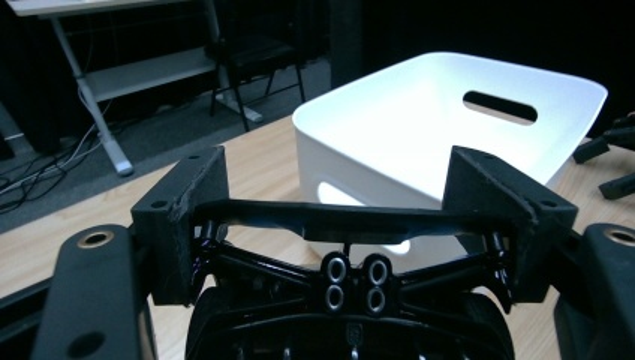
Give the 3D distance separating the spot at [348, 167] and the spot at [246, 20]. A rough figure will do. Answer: about 1.7 metres
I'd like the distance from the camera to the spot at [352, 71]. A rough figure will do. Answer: about 1.6 metres
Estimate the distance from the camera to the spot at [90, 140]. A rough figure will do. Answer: about 1.8 metres
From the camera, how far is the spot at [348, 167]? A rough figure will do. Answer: about 0.2 metres
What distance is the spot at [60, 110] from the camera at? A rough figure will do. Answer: about 1.7 metres
